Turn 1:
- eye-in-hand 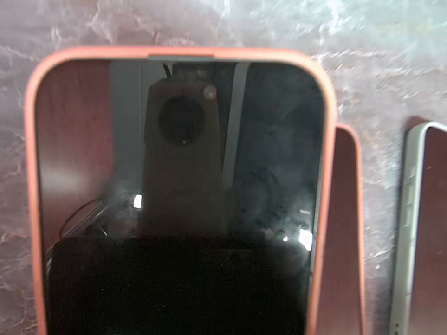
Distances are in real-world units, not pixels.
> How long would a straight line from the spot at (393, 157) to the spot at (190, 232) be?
20.0 cm.
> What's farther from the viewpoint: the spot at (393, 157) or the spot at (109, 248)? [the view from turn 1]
The spot at (393, 157).
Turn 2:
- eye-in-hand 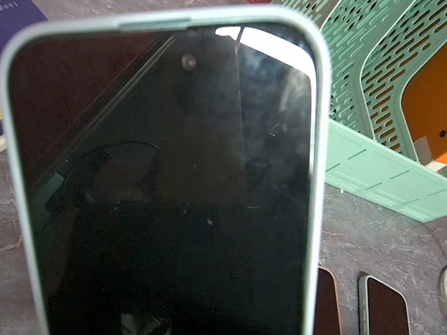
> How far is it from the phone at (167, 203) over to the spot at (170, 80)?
2.8 cm.
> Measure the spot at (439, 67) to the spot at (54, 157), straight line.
50.3 cm.
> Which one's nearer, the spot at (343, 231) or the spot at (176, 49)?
The spot at (176, 49).
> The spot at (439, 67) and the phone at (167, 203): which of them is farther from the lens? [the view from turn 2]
The spot at (439, 67).
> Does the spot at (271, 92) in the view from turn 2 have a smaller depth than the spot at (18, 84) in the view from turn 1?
Yep.
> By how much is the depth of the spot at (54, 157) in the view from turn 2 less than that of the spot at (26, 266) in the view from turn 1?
4.9 cm.
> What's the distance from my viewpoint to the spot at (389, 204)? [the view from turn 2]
51.7 cm.
